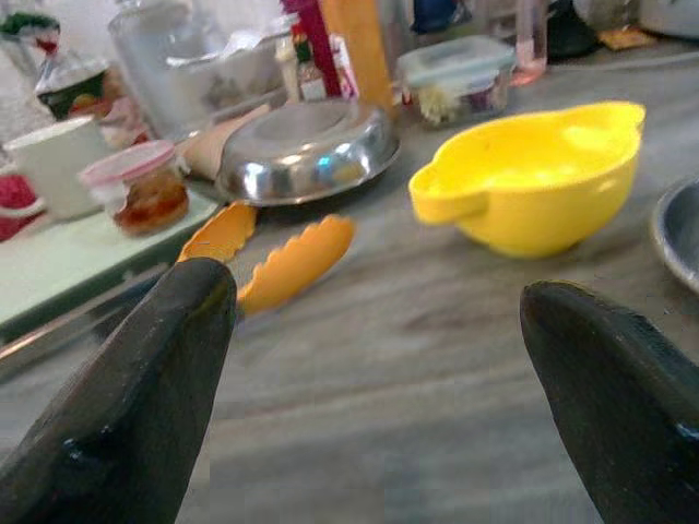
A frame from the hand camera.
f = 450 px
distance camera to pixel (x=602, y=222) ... 22.9 centimeters.
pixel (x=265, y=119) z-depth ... 42.4 centimeters.
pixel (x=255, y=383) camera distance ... 22.3 centimeters.
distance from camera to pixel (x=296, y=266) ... 26.6 centimeters.
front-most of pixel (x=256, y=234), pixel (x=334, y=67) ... Pixel (x=256, y=234).
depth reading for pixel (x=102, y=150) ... 45.7 centimeters.
